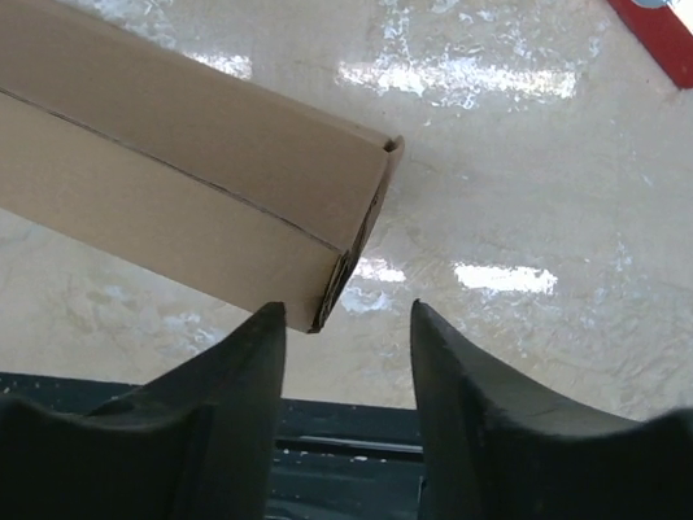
The box @ (x=145, y=179) — depth? Answer in a sentence.
Answer: I'd say 15.5 centimeters.
Looking at this photo, would you say the point at (x=174, y=307) is nearer to the camera than the point at (x=466, y=73)? (Y/N)
Answer: N
Need to know if the point at (x=269, y=188) is further from the camera than the point at (x=648, y=257). (Y/N)
Answer: N
Roughly how far is the point at (x=83, y=4) from the box @ (x=145, y=179) in the actual scene? Tell me briefly.
Answer: Roughly 24.9 centimeters in a straight line.
Determine the distance from the point at (x=661, y=30) to the point at (x=174, y=307). Tell me briefly.
Answer: About 35.3 centimeters.
If you measured straight from the point at (x=269, y=188) to the point at (x=466, y=73) with a ruler, what would you get? Tell me briefly.
Answer: About 21.0 centimeters, straight-line.
Which is the far one, the point at (x=83, y=4) or the point at (x=661, y=30)? Answer in a sentence.
Answer: The point at (x=83, y=4), it's more distant.
The point at (x=658, y=169) — depth? Tell me briefly.
Answer: Close to 31.7 centimeters.
